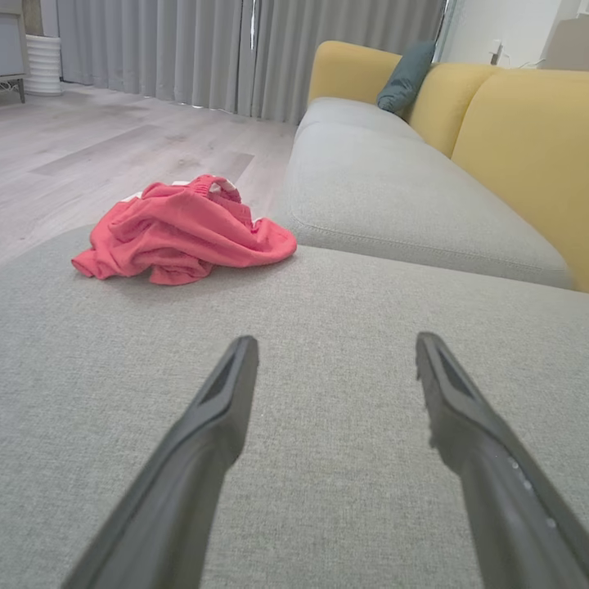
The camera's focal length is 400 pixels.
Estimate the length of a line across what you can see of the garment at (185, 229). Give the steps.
True size ≈ 17.7 cm
Endpoints: (76, 256), (250, 214)
Size in pixels = √((250 − 76)² + (256 − 214)²) = 179 px
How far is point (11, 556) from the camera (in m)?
0.165
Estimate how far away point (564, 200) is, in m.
0.843
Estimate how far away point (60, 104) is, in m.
2.536
